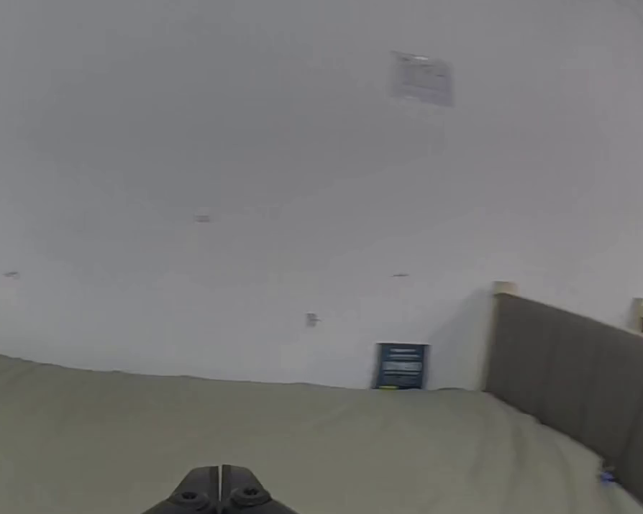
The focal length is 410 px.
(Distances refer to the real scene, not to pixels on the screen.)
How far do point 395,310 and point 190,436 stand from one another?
2.503 feet

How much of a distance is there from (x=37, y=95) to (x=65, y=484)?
120.1 centimetres

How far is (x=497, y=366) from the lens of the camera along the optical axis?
1177mm

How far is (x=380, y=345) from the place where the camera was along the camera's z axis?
4.235 ft

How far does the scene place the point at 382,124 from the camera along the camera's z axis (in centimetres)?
126.0

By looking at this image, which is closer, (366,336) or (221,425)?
(221,425)

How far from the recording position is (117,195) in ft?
3.69

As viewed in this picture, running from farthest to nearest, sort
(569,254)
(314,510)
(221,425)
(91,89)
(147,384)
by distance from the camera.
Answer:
(569,254), (91,89), (147,384), (221,425), (314,510)

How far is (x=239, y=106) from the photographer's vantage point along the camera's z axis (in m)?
1.18

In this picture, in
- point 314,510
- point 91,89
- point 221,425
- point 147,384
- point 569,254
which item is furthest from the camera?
point 569,254

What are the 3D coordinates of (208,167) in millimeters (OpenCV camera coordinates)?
(-329, -274, 1172)

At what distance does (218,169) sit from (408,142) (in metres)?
0.60

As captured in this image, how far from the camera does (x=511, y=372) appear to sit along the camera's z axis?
1103 millimetres

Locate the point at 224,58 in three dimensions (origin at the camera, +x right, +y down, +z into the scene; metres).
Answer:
(-0.271, -0.627, 1.164)

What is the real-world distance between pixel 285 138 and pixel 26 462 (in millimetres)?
1078

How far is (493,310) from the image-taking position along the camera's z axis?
1275 millimetres

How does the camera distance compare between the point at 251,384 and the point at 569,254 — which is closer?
the point at 251,384

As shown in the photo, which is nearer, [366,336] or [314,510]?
[314,510]

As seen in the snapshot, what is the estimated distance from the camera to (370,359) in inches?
50.71

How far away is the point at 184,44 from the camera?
113.9cm

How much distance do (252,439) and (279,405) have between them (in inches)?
8.48

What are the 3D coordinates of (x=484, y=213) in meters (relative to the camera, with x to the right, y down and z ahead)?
(0.554, -0.153, 1.331)

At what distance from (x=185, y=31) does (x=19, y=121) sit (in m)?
0.63
